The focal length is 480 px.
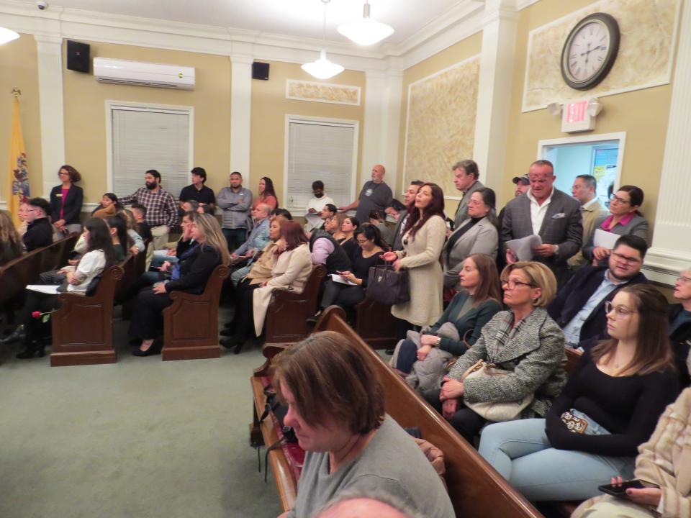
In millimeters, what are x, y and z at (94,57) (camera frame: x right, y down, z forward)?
(-3527, -2838, 6801)

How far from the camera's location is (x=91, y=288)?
3650 mm

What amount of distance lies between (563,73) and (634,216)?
5.37 feet

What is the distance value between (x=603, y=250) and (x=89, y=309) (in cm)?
363

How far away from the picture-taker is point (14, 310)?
4578 millimetres

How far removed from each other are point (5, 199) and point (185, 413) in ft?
18.3

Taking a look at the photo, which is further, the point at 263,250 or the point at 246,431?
the point at 263,250

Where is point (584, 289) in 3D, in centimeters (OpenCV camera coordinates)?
(146, 19, 296)

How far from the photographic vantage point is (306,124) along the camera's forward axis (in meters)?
7.75

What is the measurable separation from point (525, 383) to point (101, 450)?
2.16 meters

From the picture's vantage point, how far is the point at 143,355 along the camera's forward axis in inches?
153

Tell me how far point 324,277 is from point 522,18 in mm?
3436

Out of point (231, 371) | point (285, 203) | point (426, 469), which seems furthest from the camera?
point (285, 203)

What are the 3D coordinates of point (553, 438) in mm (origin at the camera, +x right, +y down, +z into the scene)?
(753, 649, 1749)

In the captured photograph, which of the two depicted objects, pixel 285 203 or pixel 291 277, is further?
pixel 285 203

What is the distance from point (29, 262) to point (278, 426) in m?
3.24

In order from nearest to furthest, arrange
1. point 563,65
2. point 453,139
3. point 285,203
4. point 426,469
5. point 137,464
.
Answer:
point 426,469, point 137,464, point 563,65, point 453,139, point 285,203

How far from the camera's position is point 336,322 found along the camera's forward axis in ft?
8.62

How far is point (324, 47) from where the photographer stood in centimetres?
754

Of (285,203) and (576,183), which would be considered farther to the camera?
(285,203)

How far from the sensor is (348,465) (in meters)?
1.07

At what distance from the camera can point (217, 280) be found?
384cm

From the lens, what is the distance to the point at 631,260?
8.88 ft
